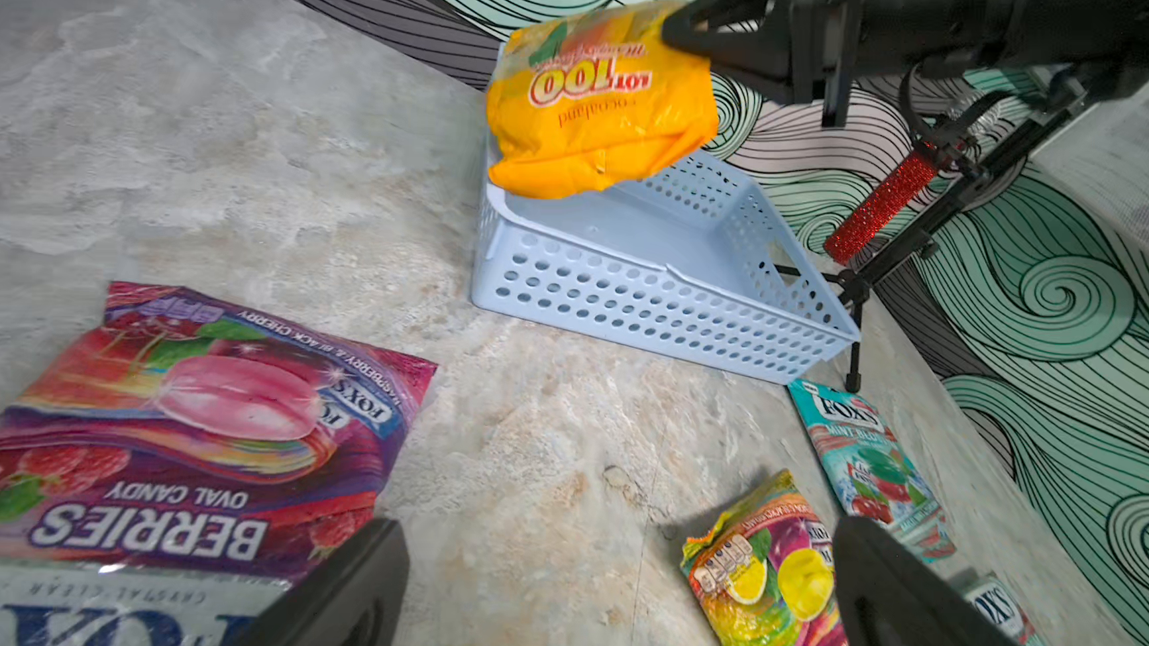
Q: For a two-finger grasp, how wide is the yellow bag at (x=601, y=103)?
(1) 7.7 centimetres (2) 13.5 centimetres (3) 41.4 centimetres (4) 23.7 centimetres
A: 2
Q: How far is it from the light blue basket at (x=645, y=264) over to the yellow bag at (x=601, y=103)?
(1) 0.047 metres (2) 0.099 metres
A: 2
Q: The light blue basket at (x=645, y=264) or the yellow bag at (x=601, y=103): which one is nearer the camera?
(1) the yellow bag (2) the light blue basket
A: 1
